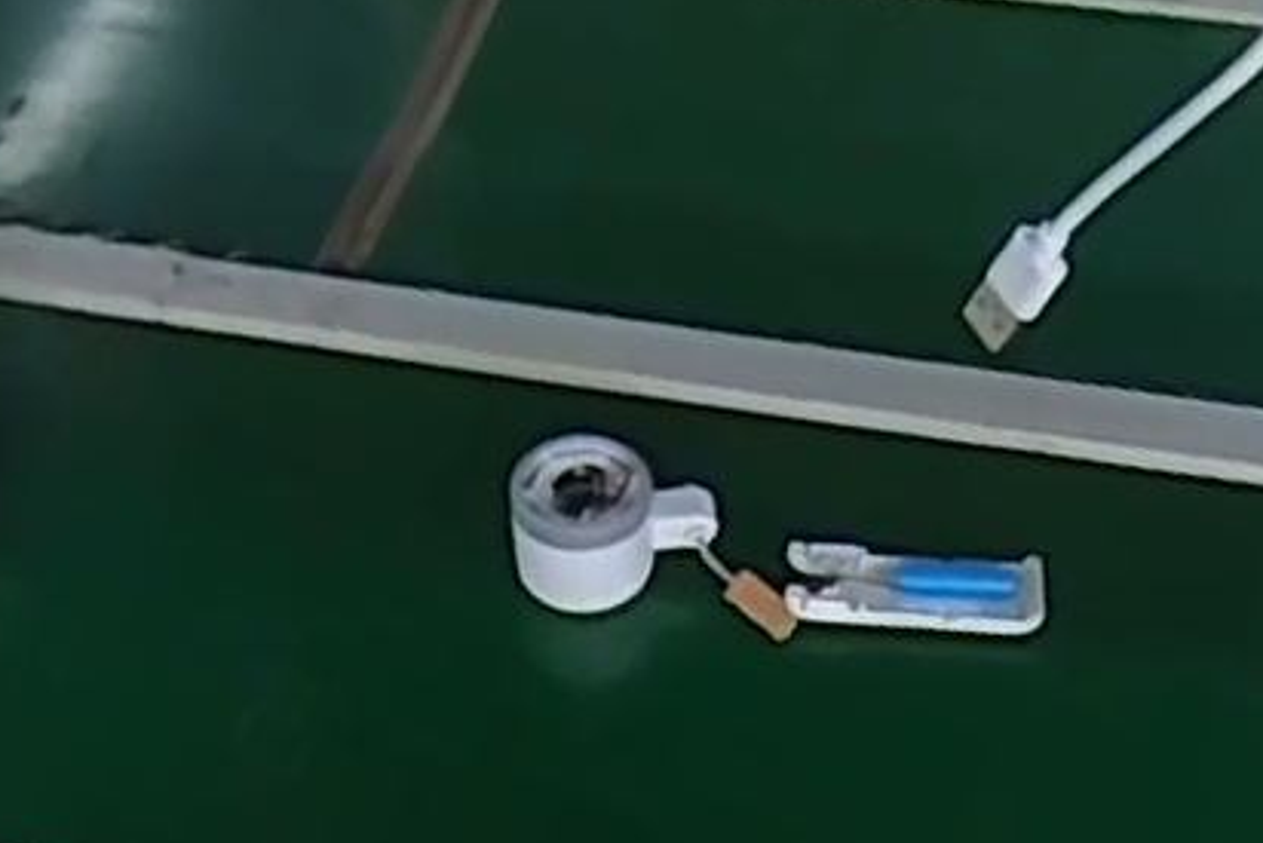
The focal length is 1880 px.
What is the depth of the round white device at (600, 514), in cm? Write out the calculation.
Opposite edges: (510, 526), (719, 526)
Physical size ~ 8.9 cm
Size in the image = 719 - 510 = 209 px
Distance from the camera = focal length * physical size / size in the image = 1880 * 8.9 / 209 = 80.1 cm
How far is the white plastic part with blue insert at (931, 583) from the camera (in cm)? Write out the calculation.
Opposite edges: (785, 587), (1046, 606)
Physical size ~ 11.0 cm
Size in the image = sqrt((1046 - 785)**2 + (606 - 587)**2) = 262 px
Distance from the camera = focal length * physical size / size in the image = 1880 * 11.0 / 262 = 78.9 cm
